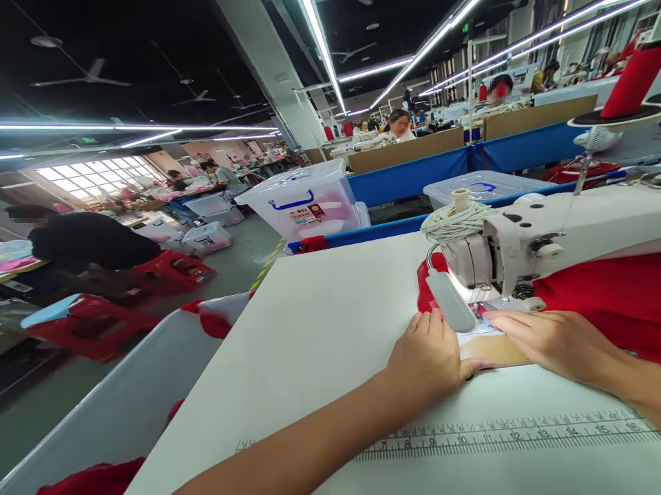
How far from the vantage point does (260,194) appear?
832 millimetres

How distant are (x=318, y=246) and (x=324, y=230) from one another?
167 mm

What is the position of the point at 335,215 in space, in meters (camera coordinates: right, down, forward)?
(0.025, -0.172, 0.899)

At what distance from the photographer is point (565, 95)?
1391mm

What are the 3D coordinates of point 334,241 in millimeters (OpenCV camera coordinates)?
(20, -31, 784)

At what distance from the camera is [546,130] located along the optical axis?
118.7cm

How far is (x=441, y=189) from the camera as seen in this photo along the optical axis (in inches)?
43.45

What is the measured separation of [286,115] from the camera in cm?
443.9

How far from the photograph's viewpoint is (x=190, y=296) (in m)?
2.33

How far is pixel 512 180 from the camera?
2.983ft

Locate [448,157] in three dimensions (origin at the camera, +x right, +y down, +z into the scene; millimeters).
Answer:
(821, -843, 1381)

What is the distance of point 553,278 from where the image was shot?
9.85 inches

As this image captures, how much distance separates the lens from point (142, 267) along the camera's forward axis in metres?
2.60
